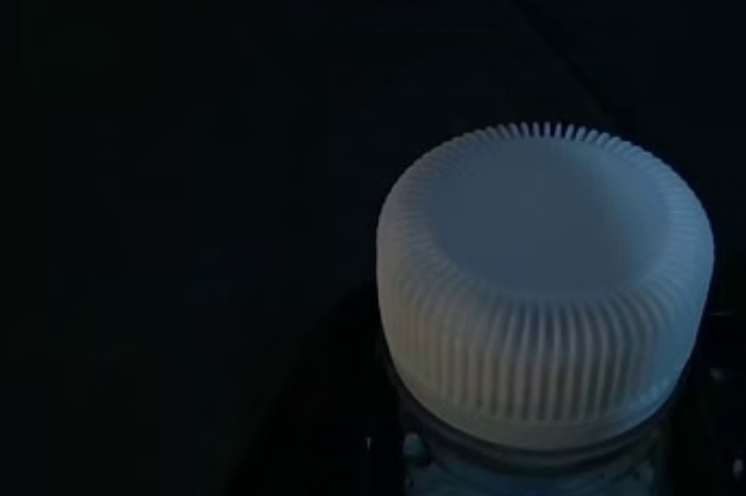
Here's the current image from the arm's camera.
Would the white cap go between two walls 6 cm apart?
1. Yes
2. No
1.
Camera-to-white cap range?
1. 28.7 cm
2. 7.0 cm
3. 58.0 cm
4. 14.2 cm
2.
